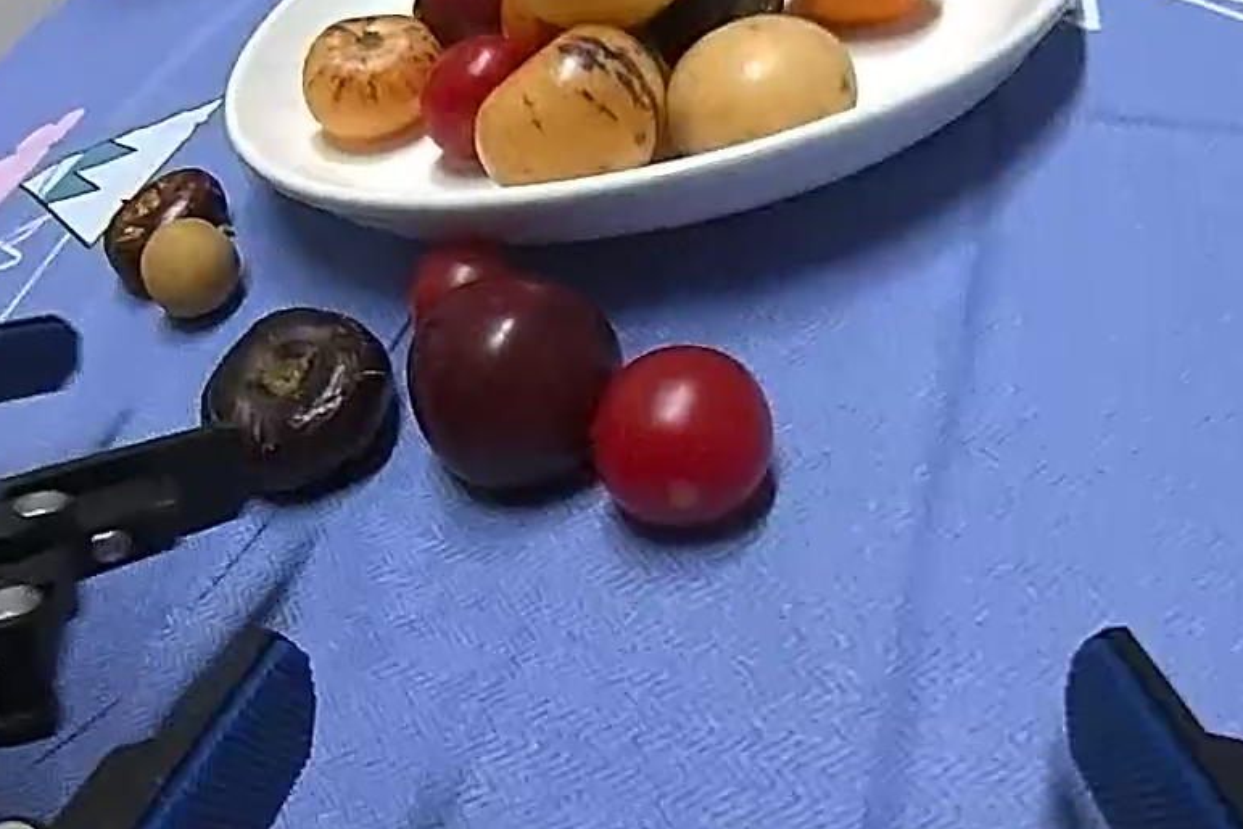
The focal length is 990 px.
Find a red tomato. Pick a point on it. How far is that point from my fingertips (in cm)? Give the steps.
Where the fingertips would meet: at (694, 646), depth ≈ 12.9 cm
Red tomato: at (680, 437), depth ≈ 15.9 cm
Forward = object depth - fingertip depth = 15.9 - 12.9 = 3.0 cm
Right of the fingertips ≈ -0.2 cm
Down from the fingertips ≈ -2.6 cm
Distance = √(forward² + right² + down²) = √(3.0² + (-0.2)² + (-2.6)²) = 4.0 cm
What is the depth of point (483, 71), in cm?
23.5
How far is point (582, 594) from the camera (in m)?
0.17
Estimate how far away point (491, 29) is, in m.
0.27
